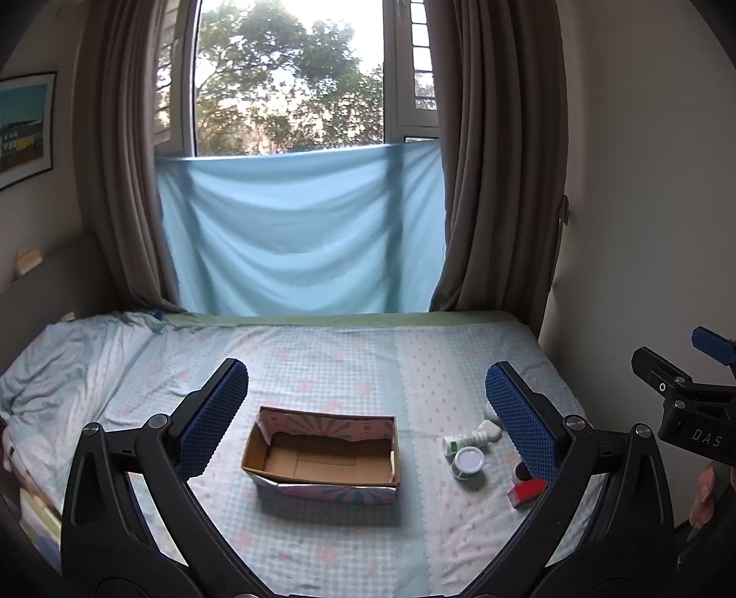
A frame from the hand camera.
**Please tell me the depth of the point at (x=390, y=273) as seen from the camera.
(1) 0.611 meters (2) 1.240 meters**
2

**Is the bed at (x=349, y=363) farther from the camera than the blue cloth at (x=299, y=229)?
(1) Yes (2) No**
2

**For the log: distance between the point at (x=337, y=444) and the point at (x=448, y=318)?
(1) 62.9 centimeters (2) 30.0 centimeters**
1

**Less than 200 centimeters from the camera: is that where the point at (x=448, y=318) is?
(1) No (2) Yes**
2

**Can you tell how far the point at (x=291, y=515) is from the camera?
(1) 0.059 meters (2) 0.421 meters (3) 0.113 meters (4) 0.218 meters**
2

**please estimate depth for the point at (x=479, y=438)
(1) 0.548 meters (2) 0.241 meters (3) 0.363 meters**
1

